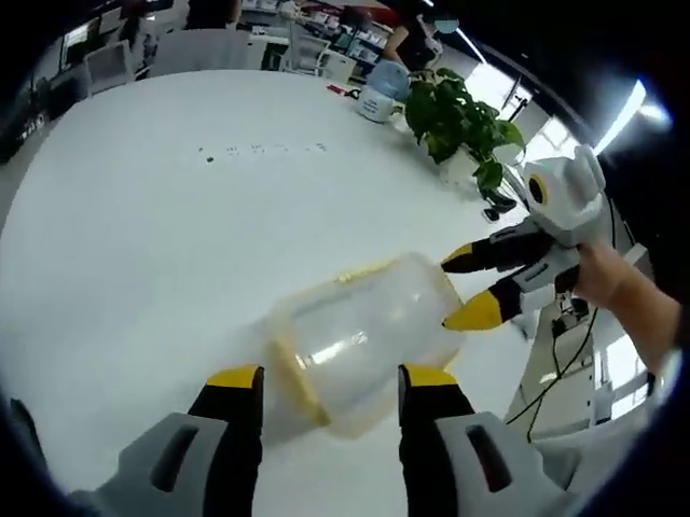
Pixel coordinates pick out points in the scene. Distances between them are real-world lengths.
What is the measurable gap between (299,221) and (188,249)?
0.138m

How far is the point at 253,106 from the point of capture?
40.2cm

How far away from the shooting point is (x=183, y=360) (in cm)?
14.7

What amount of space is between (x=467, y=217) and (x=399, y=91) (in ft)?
1.380

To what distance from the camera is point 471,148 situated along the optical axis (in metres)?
0.472

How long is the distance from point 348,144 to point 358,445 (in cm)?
50.8

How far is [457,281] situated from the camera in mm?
352

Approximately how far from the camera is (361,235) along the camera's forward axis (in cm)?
31.0

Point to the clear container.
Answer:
[361,339]

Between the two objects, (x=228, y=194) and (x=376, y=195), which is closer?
(x=228, y=194)

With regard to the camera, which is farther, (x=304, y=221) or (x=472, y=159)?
(x=472, y=159)

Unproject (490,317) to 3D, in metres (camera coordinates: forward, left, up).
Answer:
(0.148, -0.117, -0.045)

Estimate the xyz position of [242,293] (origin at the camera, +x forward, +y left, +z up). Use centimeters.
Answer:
(20.3, 9.4, -3.2)

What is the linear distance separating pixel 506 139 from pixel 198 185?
2.299 ft

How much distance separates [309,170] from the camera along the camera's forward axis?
0.341 m

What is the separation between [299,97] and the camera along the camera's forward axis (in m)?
0.516

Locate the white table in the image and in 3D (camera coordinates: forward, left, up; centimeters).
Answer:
[151,237], at (18.3, 20.5, 2.5)

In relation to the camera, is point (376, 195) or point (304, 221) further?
point (376, 195)

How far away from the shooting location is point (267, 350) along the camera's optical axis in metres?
0.186
